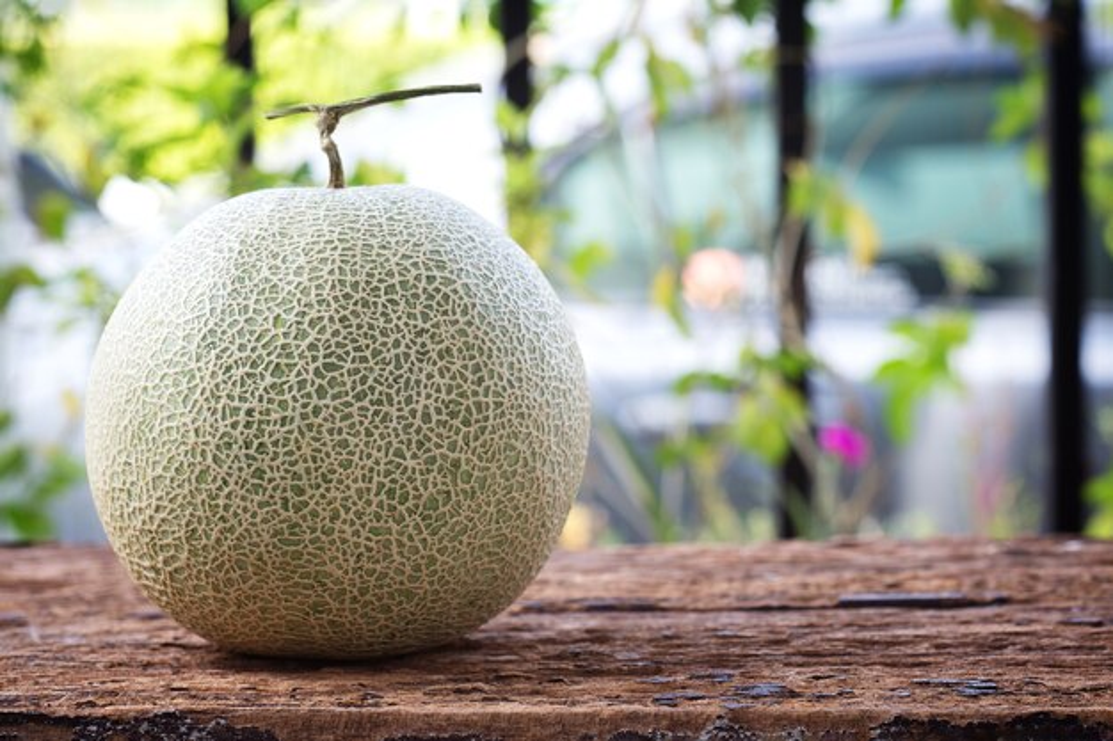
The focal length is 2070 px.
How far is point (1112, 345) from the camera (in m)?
1.429
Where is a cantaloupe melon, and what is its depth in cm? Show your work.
Pixel: (335, 422)
Edge pixels: (93, 486), (580, 361)
Span in pixels = √((580 - 93)² + (486 - 361)²) = 503 px
Physical span ≈ 15.7 cm
Depth = focal length × physical span / span in pixels = 2070 × 15.7 / 503 = 64.6 cm
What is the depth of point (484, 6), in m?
1.074
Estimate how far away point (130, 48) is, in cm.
133.3
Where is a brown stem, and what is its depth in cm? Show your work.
Pixel: (349, 107)
Edge pixels: (269, 119), (479, 86)
Span in pixels = √((479 - 269)² + (119 - 86)²) = 213 px
Physical span ≈ 6.9 cm
Depth = focal length × physical span / span in pixels = 2070 × 6.9 / 213 = 67.1 cm
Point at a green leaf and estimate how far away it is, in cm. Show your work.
Pixel: (920, 366)
Edge pixels: (888, 429), (952, 311)
Span in pixels = √((952 - 888)² + (429 - 311)²) = 134 px
Physical span ≈ 6.9 cm
Depth = focal length × physical span / span in pixels = 2070 × 6.9 / 134 = 106.6 cm
